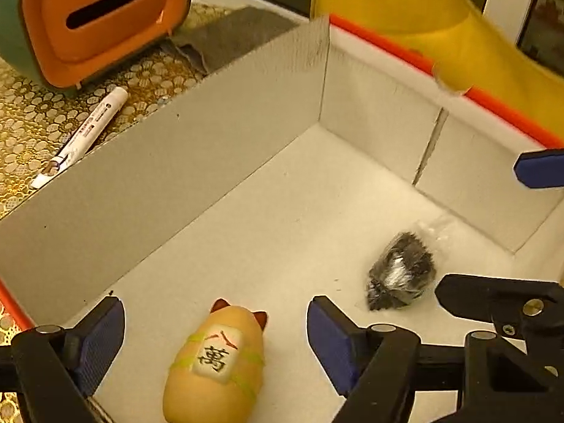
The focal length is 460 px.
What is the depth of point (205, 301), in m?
0.289
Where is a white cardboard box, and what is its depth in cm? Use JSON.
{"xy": [160, 168], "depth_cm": 26.9}
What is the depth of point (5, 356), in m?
0.089
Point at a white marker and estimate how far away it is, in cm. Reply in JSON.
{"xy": [81, 138], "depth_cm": 37.6}
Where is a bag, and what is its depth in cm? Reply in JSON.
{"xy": [403, 270], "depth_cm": 25.7}
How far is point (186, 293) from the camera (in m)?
0.293
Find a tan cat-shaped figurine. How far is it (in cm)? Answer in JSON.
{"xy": [216, 371], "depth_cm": 21.1}
